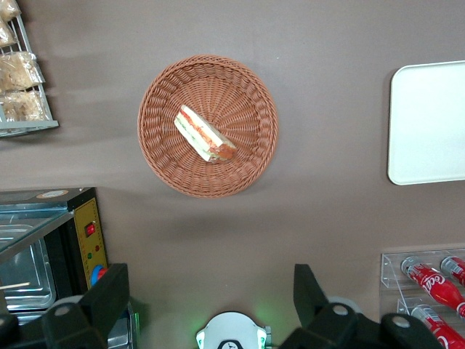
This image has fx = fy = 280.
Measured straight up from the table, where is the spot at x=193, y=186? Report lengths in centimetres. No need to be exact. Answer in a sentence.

Its height is 4cm.

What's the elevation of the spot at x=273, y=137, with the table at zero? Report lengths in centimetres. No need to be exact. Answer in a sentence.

Its height is 5cm.

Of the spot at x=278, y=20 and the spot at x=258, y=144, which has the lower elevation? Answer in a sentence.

It's the spot at x=278, y=20.

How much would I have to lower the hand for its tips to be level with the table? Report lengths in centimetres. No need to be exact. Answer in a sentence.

The drop is 50cm.

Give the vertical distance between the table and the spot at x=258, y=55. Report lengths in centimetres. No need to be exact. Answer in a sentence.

It's 0cm up.

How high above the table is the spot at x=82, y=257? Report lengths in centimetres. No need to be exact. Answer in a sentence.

Its height is 11cm.

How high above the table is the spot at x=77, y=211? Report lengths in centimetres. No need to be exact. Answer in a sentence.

Its height is 10cm.

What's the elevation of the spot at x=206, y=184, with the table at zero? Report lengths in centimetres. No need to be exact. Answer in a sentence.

It's 3cm up.

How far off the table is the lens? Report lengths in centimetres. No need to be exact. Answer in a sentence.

It's 65cm up.

